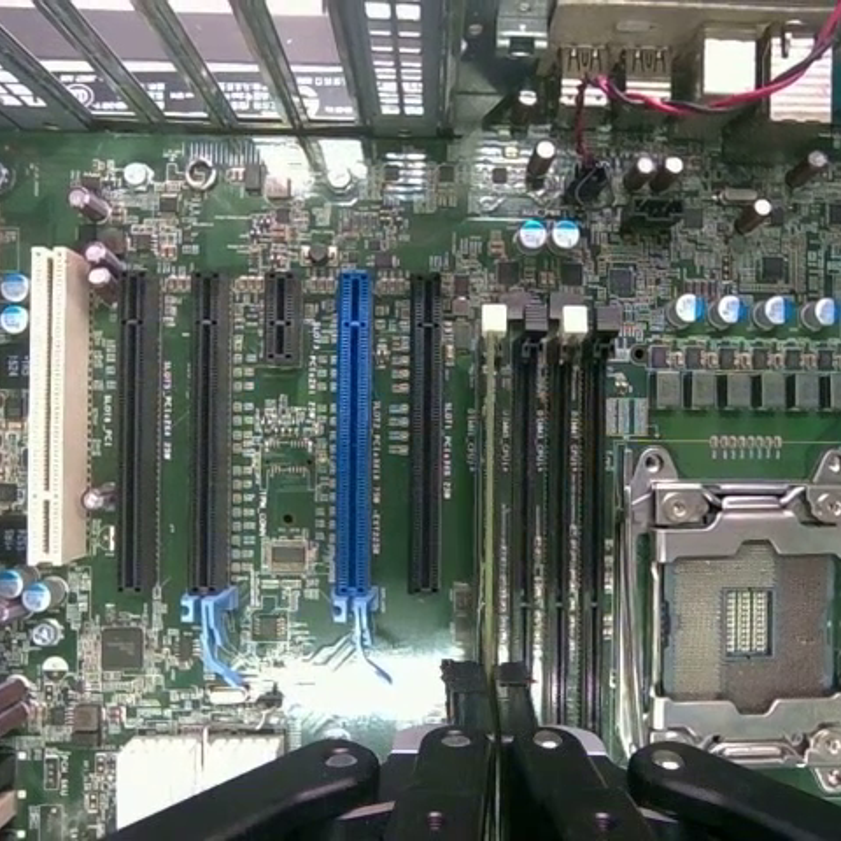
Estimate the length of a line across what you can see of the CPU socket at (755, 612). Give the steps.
Physical size: about 8.4 cm
Edge pixels: (754, 760), (757, 480)
Apparent size = sqrt((757 - 754)^2 + (760 - 480)^2) = 280 px
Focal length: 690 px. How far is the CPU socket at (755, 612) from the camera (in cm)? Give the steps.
Distance from the camera = focal length * physical size / apparent size = 690 * 8.4 / 280 = 20.7 cm
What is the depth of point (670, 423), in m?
0.208
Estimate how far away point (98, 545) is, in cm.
20.1
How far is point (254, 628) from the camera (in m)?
0.203
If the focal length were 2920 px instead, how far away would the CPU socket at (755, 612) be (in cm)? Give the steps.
Distance from the camera = focal length * physical size / apparent size = 2920 * 8.4 / 280 = 87.6 cm
